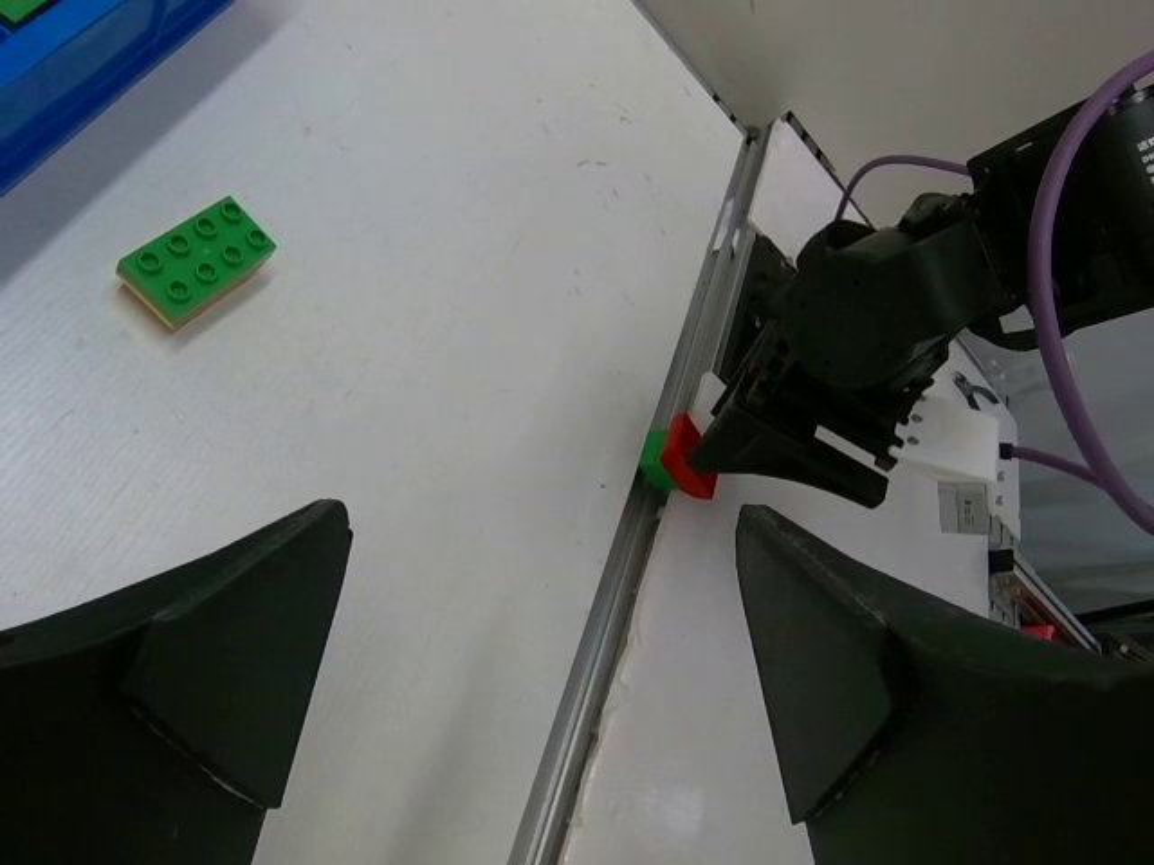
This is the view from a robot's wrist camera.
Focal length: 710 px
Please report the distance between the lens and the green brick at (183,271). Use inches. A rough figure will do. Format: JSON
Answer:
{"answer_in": 12}
